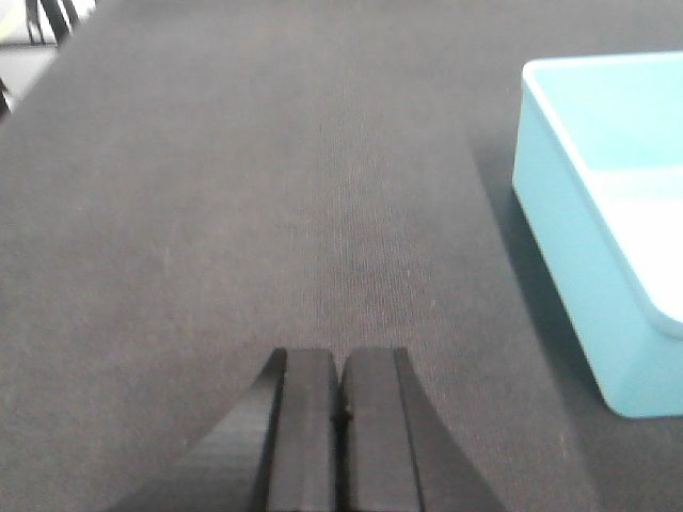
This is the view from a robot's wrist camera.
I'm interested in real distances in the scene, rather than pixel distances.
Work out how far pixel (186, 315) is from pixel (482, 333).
The segment joining pixel (186, 315) and pixel (482, 333) has a length of 20.0 centimeters.
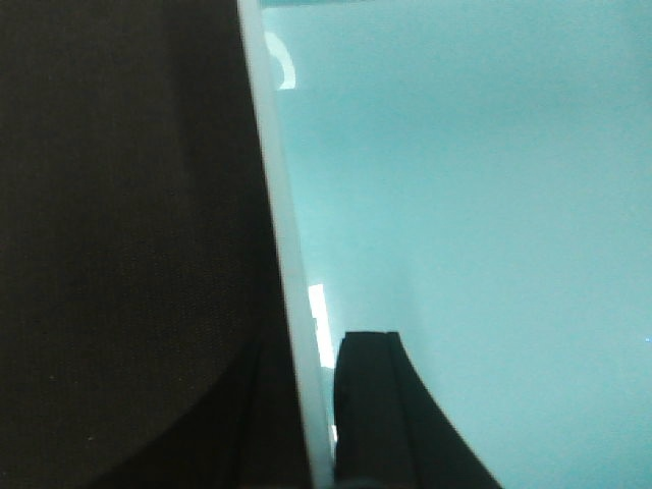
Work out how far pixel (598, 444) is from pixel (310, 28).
The segment joining pixel (598, 444) and pixel (310, 28) has a length of 21.5 centimeters.
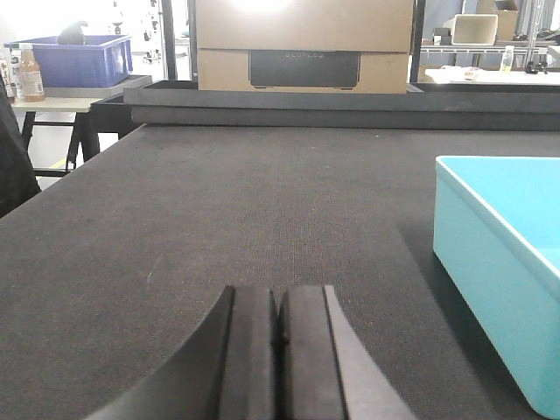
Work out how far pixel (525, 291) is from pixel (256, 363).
The segment joining pixel (525, 291) and pixel (256, 363) has a length of 25.2 centimeters.
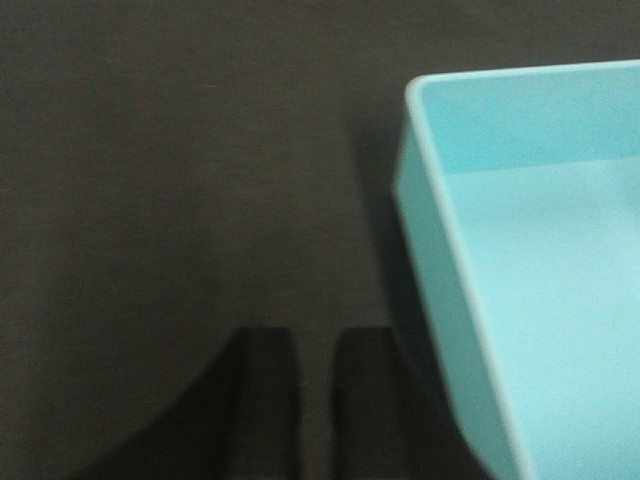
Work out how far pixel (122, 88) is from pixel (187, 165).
The segment joining pixel (122, 88) and pixel (187, 165) has a length of 8.7 centimeters.
